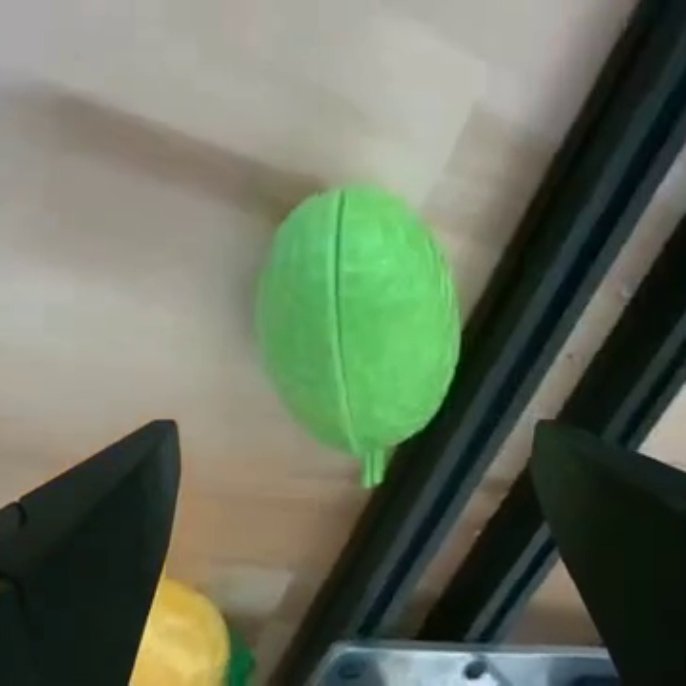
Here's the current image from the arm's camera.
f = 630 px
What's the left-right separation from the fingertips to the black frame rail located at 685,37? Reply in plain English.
The sideways correction needed to align the end effector with the black frame rail located at 685,37 is 7.7 cm to the right.
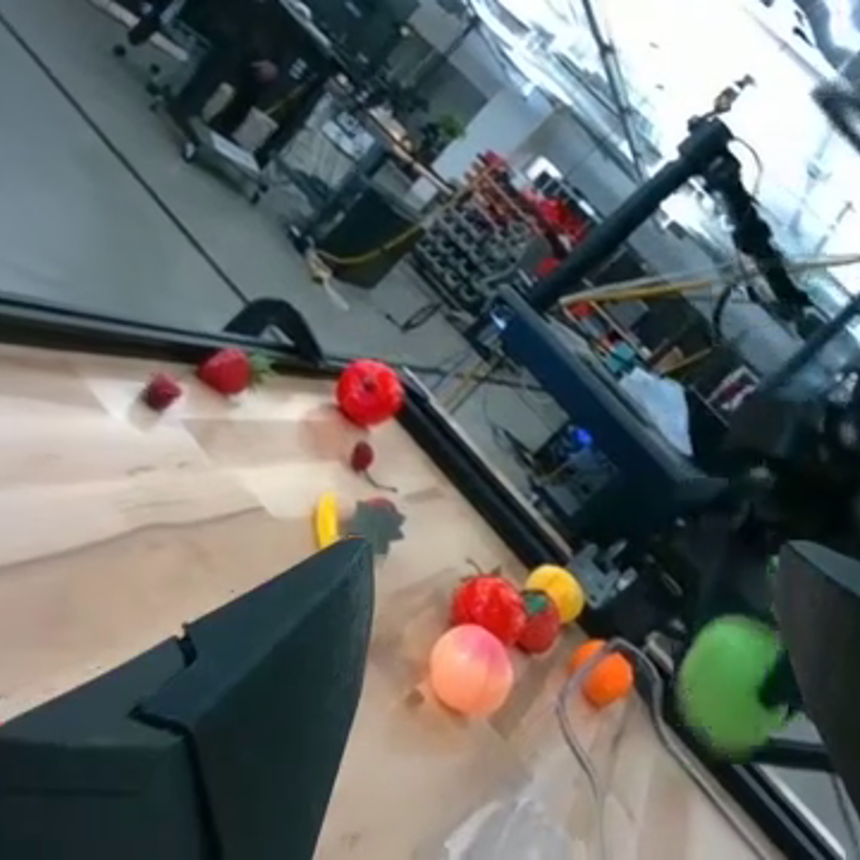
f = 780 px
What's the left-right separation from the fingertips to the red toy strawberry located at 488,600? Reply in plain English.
The sideways correction needed to align the end effector with the red toy strawberry located at 488,600 is 2.4 cm to the left.
